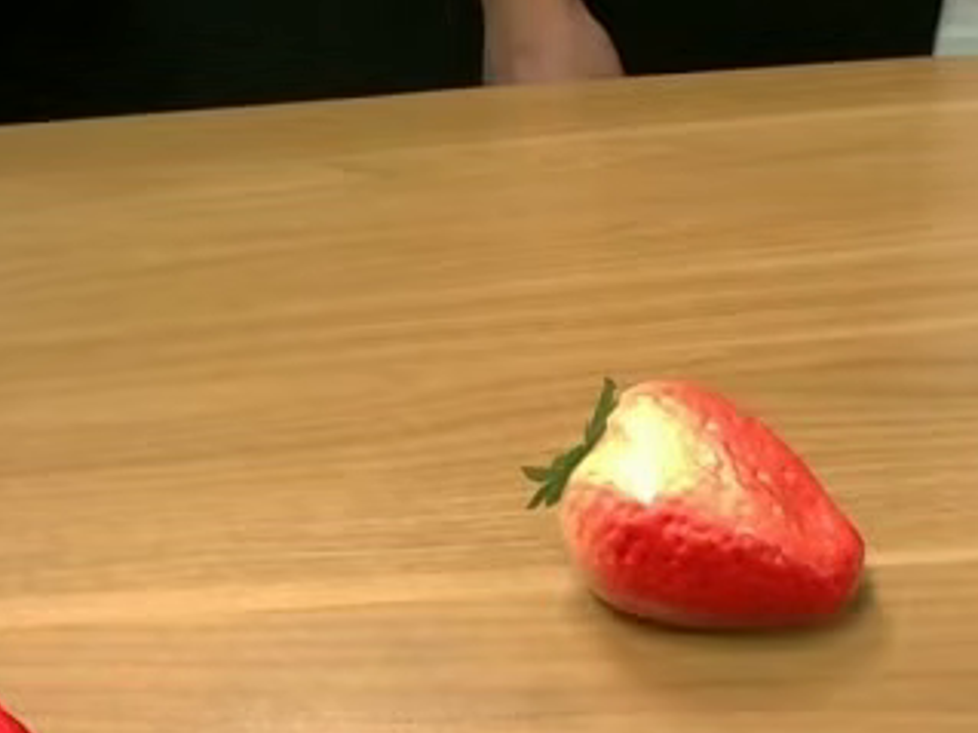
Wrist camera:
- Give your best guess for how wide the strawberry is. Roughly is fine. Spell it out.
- seven centimetres
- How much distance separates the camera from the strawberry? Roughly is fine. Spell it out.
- twenty-eight centimetres
